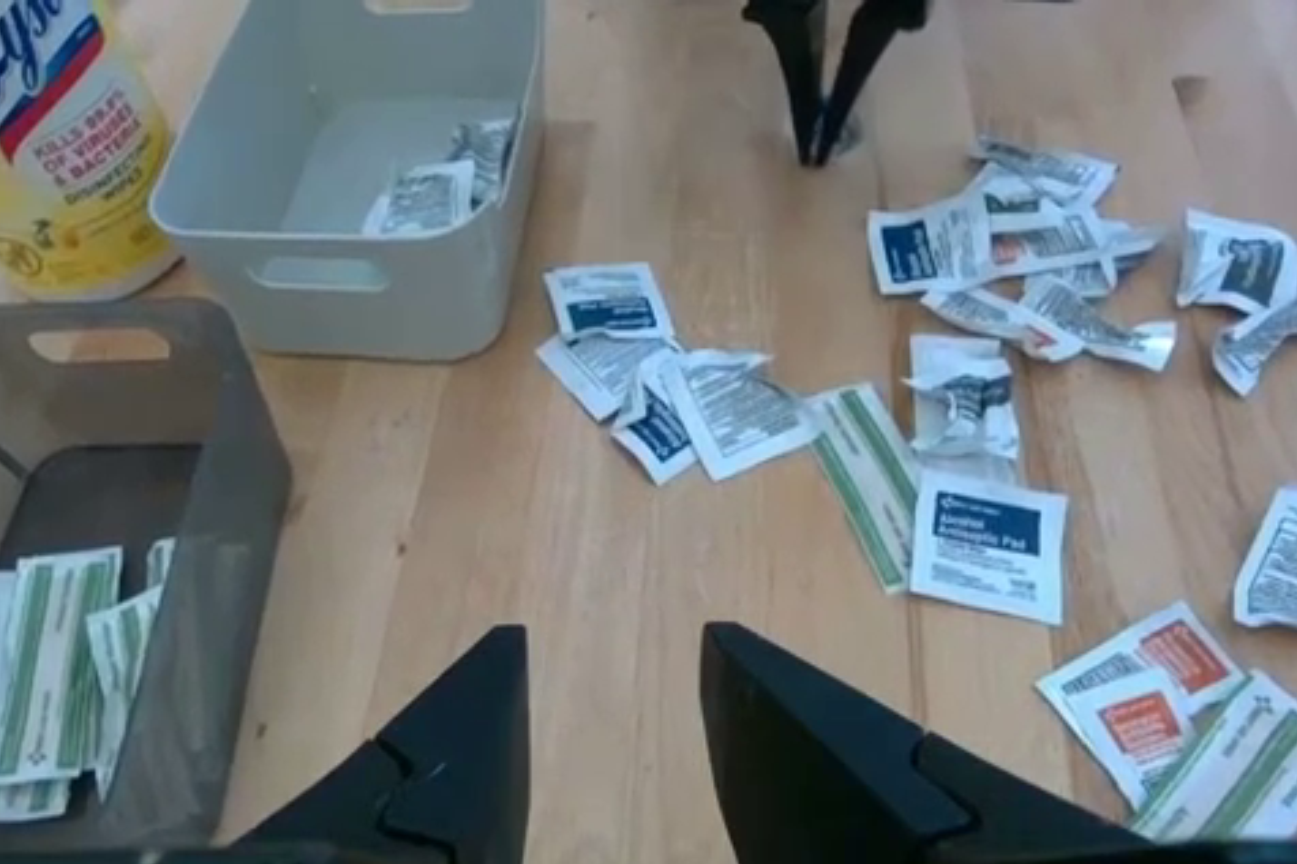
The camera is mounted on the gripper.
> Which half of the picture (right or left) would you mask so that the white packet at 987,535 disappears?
right
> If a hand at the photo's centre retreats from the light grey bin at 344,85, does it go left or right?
right
